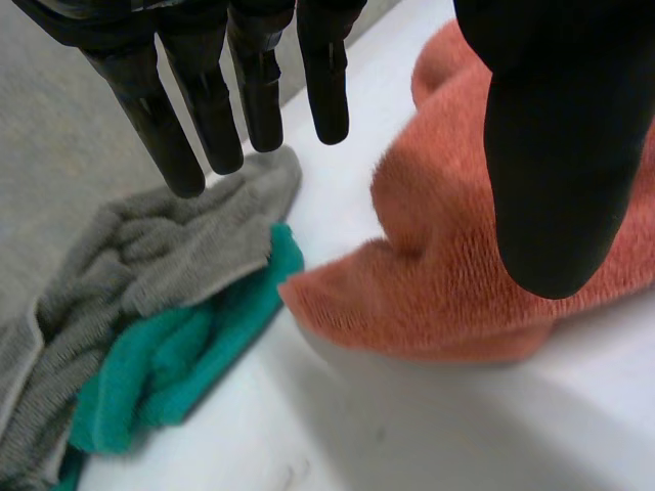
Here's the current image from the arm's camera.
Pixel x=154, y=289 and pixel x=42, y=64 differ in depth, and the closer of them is pixel x=154, y=289.
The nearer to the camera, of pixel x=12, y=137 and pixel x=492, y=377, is pixel x=492, y=377.
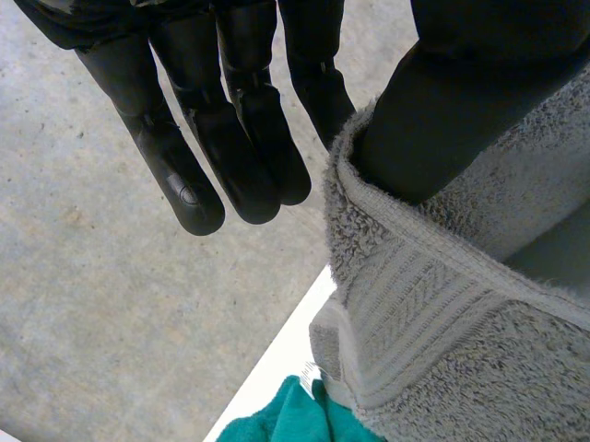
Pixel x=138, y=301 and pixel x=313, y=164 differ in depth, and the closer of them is pixel x=138, y=301.
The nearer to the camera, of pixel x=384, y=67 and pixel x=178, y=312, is pixel x=178, y=312.
